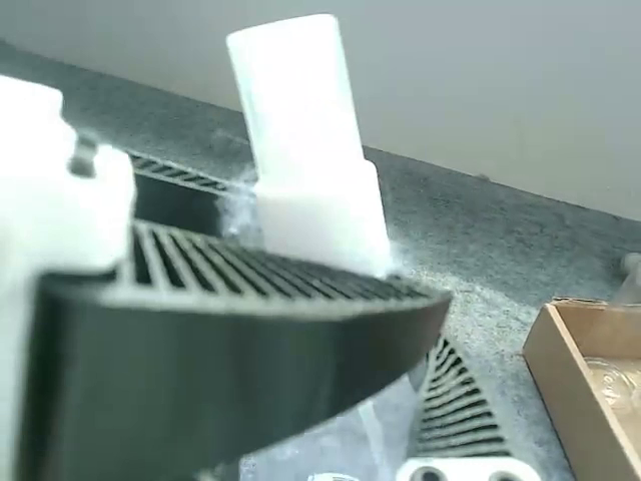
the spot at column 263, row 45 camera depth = 6.6 centimetres
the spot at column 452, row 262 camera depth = 34.5 centimetres
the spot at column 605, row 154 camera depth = 40.8 centimetres
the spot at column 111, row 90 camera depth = 52.1 centimetres
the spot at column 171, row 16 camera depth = 48.6 centimetres
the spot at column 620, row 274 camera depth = 35.8 centimetres
